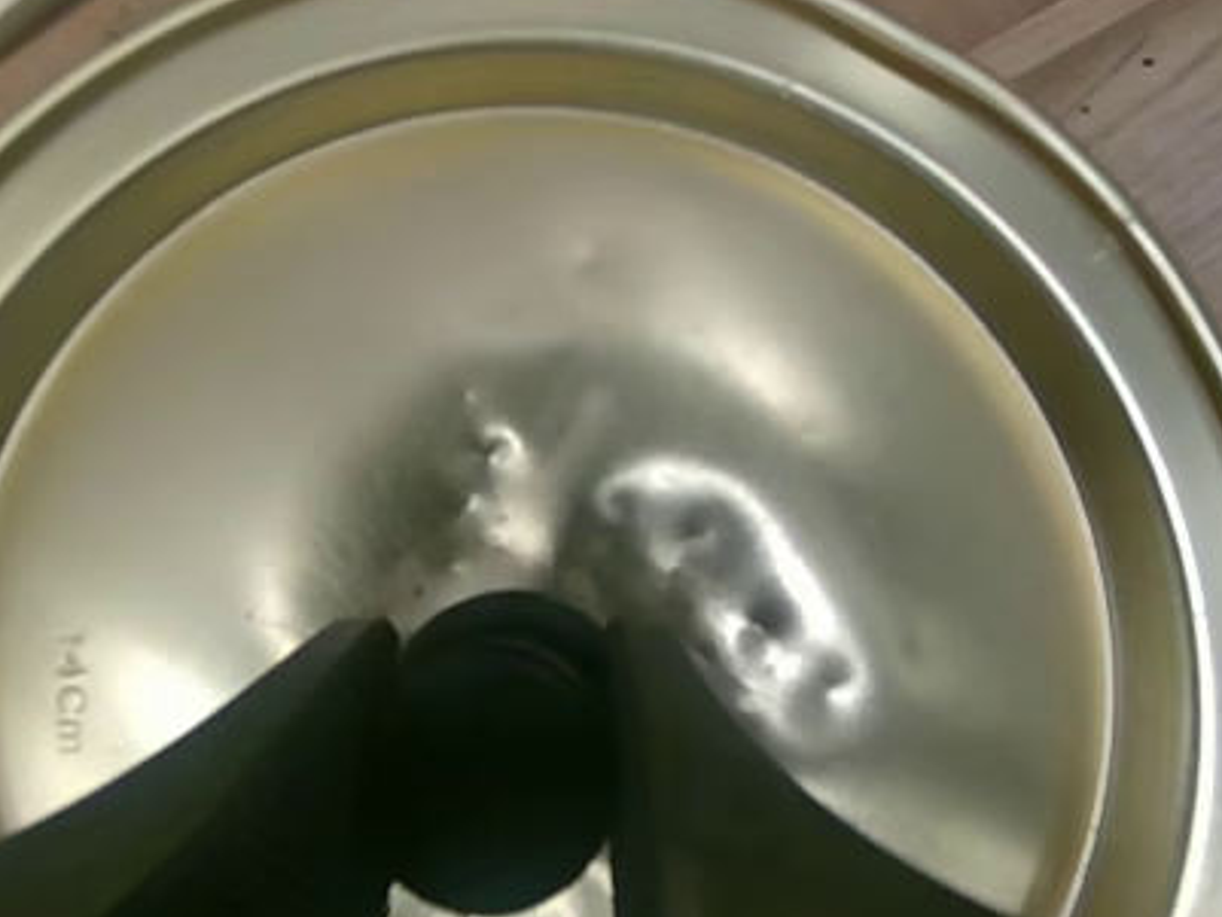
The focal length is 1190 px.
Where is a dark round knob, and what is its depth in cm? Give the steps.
Position in the image: (507, 741)
Edges: (504, 592), (504, 915)
Span in pixels = 915 - 592 = 323 px
Real span: about 3.2 cm
Depth = focal length * real span / span in pixels = 1190 * 3.2 / 323 = 11.8 cm
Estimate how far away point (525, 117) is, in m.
0.142
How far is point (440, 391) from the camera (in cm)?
14.2
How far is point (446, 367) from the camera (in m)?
0.142
